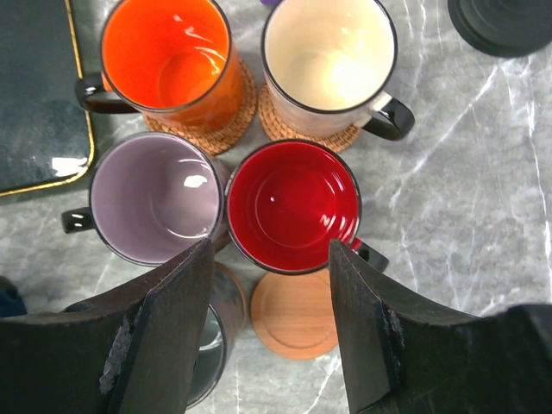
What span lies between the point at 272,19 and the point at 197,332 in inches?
7.58

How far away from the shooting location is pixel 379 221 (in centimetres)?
30.9

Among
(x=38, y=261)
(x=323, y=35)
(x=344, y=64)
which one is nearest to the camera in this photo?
(x=323, y=35)

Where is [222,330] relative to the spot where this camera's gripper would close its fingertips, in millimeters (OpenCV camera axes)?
(-32, 61, 65)

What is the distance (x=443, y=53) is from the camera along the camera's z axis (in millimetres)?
309

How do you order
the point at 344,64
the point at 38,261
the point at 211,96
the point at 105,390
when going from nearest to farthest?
the point at 105,390, the point at 211,96, the point at 344,64, the point at 38,261

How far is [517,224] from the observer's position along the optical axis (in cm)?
30.5

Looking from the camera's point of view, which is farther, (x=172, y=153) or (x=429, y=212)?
(x=429, y=212)

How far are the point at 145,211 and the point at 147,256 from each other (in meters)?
0.07

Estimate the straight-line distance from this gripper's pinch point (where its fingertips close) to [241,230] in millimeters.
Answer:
86

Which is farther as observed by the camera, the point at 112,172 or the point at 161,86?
the point at 161,86

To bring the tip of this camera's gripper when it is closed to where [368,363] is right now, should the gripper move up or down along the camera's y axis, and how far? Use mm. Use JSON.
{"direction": "down", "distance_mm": 19}

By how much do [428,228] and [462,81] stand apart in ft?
0.45

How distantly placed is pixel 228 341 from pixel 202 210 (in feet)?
0.43

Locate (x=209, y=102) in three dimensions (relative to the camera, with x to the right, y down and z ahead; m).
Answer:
(-0.050, -0.071, 0.232)

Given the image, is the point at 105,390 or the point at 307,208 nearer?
the point at 105,390

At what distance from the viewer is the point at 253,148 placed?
31.2 centimetres

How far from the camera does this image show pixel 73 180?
30.5 cm

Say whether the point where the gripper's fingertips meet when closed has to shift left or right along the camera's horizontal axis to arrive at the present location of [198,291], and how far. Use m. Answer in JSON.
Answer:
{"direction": "left", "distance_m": 0.025}

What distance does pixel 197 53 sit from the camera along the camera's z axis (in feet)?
0.97

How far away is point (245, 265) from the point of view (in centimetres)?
31.2

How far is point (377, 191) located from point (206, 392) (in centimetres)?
21.1

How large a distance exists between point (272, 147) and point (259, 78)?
12.4 cm

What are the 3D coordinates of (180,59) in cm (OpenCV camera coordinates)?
(-9.0, -12.9, 29.8)

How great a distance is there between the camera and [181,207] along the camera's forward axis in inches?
12.14

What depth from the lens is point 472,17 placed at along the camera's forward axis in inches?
11.60

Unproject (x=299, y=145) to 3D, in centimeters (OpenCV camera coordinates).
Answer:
(1.1, -3.9, 22.1)
